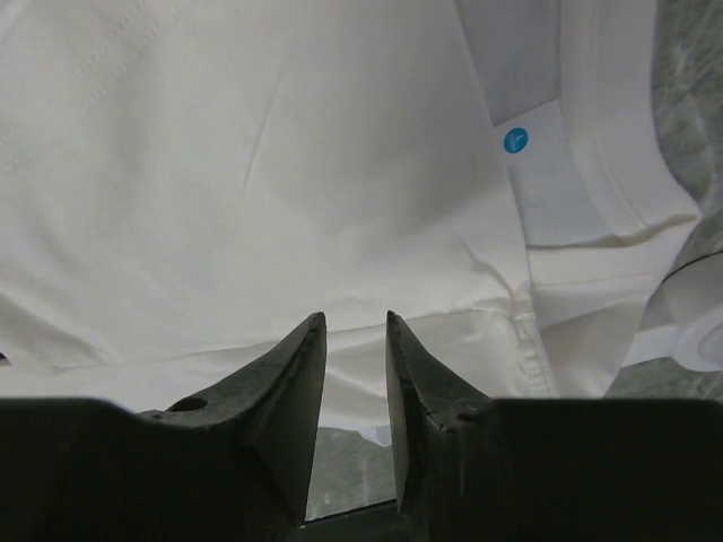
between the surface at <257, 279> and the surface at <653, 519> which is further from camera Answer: the surface at <257, 279>
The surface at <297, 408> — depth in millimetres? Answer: around 96mm
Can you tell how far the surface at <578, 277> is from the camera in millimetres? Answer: around 205mm
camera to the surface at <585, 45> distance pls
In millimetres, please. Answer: around 134mm
